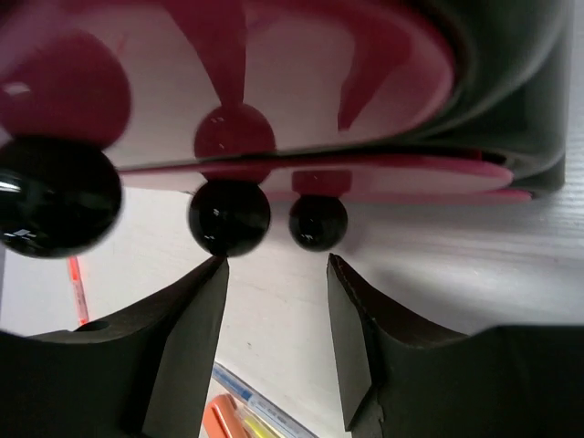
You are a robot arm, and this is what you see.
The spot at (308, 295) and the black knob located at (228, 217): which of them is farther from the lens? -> The spot at (308, 295), I'd say.
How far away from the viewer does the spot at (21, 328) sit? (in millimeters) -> It's roughly 533 mm from the lens.
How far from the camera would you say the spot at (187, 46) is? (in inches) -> Maybe 1.8 in.
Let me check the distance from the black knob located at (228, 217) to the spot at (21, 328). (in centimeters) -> Roughly 58.7 cm in a straight line.
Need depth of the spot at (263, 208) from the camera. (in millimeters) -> 127 mm or so.
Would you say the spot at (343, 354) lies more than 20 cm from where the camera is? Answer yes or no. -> No.
